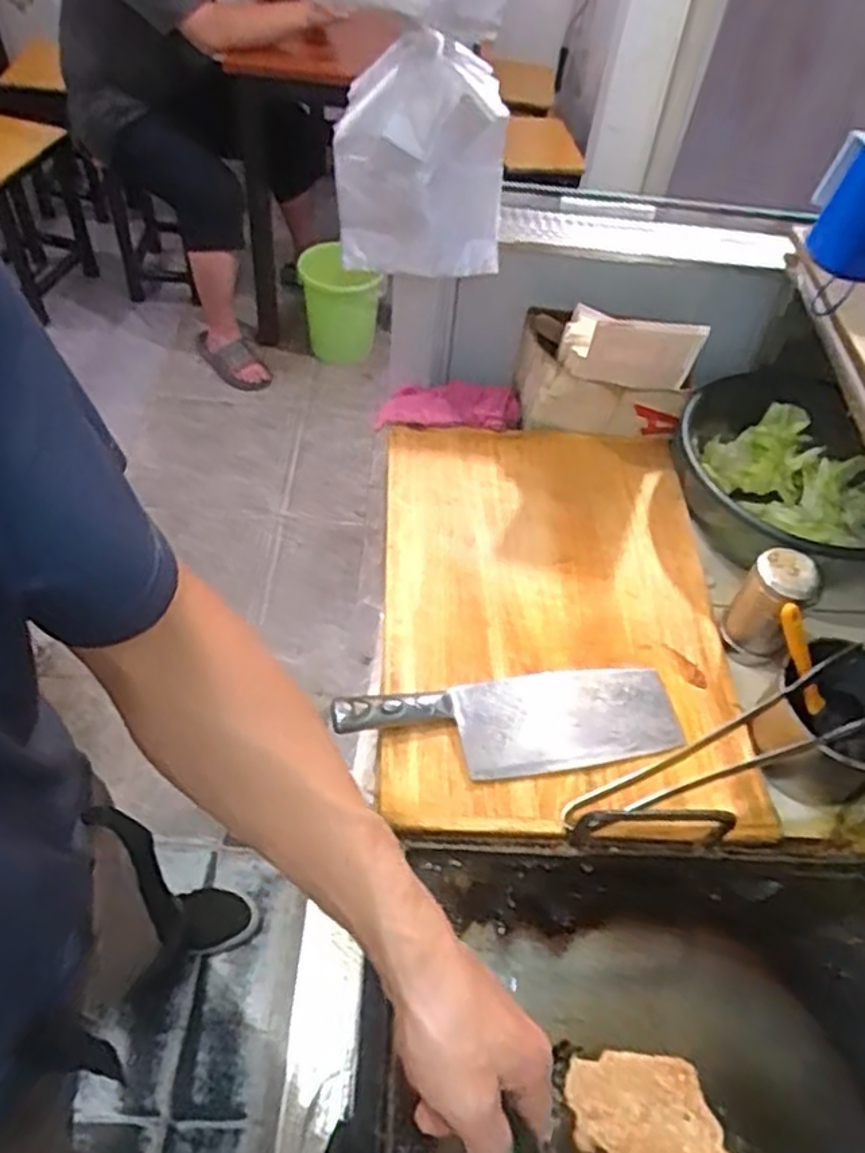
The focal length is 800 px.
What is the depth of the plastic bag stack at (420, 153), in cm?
74.0
